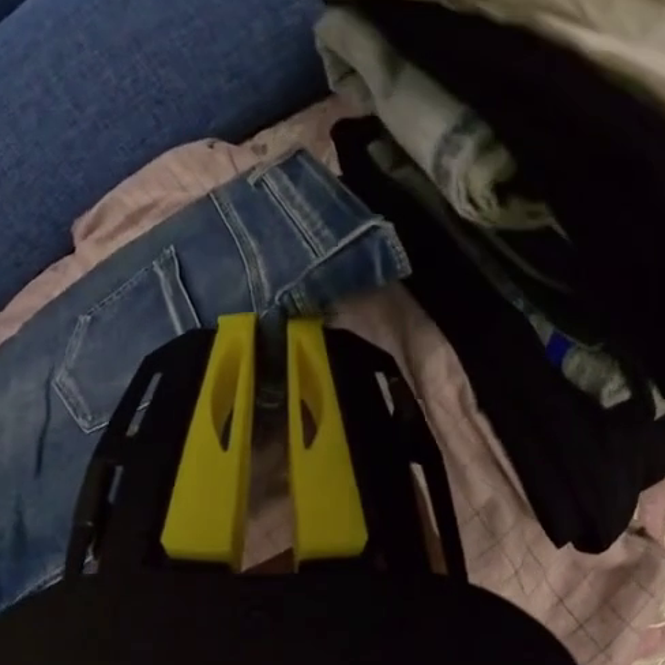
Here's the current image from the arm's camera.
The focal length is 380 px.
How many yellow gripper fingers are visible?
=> Two fingers
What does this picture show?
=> A gripper is holding or reaching for a pair of blue jeans on a pink cloth, with a pile of dark and light clothes to the right.
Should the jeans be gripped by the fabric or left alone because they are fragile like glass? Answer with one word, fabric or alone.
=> Fabric
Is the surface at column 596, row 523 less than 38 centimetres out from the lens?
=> Yes.
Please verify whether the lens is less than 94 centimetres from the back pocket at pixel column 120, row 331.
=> Yes.
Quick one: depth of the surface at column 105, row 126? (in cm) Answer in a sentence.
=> Its depth is about 41 centimetres.
